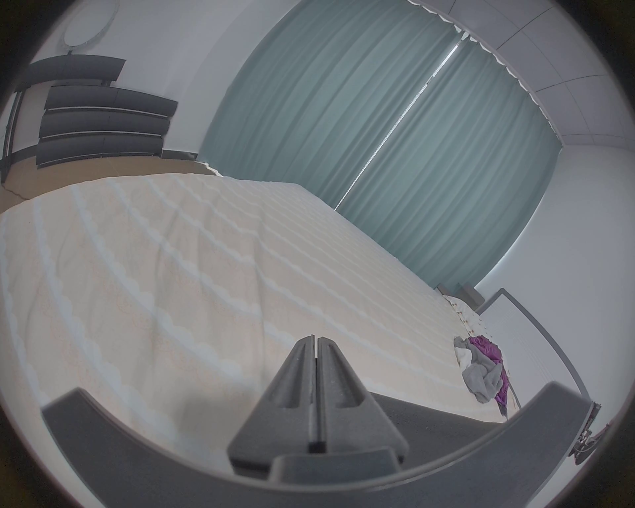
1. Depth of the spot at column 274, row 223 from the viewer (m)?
It's roughly 0.447 m from the lens.
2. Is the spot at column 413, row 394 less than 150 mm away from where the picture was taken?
No.
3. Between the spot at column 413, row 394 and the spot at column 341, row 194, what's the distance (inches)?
About 57.6 in.
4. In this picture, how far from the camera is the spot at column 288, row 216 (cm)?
Around 54.8 cm.
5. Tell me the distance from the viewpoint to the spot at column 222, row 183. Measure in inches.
It's about 17.6 in away.
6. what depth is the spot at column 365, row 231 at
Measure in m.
The spot at column 365, row 231 sits about 1.522 m away.
